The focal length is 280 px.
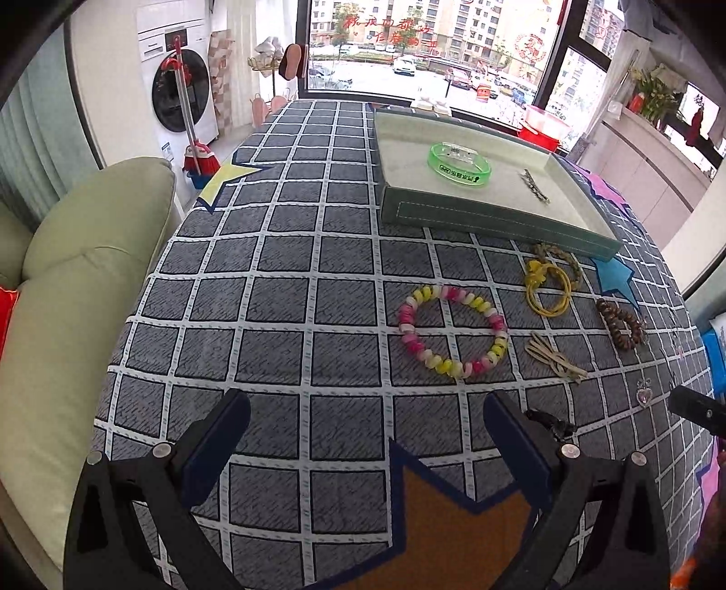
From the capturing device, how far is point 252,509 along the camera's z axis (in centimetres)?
10.5

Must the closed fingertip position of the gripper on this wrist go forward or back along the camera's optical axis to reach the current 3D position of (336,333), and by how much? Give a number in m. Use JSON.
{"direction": "forward", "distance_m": 0.033}

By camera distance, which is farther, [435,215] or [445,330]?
[435,215]

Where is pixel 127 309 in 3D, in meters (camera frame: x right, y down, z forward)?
(-0.347, -0.001, 0.298)

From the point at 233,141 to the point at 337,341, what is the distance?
183.8 centimetres

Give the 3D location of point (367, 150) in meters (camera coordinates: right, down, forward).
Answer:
(0.002, -0.188, 0.291)

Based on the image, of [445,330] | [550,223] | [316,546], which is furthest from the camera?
[550,223]

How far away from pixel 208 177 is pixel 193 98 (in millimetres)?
641

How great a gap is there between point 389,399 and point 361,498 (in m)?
0.055

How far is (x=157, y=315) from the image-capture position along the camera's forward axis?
0.510 ft

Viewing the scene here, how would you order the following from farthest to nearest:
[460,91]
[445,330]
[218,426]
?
[460,91] → [445,330] → [218,426]

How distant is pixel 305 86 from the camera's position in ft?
4.982

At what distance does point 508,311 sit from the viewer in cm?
18.5

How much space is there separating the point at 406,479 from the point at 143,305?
0.207 meters

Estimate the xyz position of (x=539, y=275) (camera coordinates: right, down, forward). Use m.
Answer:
(0.145, -0.029, 0.201)

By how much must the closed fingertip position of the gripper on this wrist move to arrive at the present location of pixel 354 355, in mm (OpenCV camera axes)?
(-6, -9, 27)

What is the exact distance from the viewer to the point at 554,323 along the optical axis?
185 millimetres

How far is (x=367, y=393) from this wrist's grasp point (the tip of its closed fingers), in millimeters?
18

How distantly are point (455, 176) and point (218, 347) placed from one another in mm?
268

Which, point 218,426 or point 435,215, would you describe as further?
point 435,215

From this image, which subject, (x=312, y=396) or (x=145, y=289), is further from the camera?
(x=145, y=289)

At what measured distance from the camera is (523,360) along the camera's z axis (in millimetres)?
165

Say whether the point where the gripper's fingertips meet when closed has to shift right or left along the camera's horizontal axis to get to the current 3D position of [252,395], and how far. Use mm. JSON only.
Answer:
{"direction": "left", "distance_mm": 61}

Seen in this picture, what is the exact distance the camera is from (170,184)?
1.286 ft

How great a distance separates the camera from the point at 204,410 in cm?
12.9

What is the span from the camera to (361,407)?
5.56 inches

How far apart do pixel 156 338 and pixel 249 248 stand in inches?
3.72
